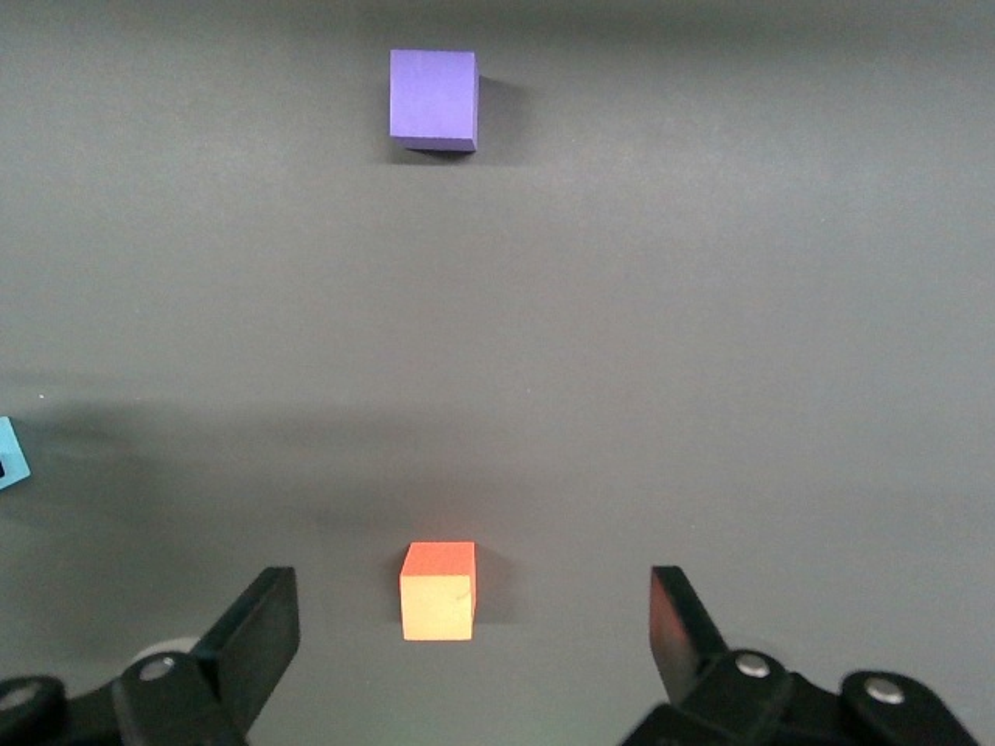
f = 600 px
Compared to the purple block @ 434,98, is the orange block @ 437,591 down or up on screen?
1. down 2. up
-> 1
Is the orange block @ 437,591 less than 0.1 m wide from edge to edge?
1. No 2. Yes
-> 2
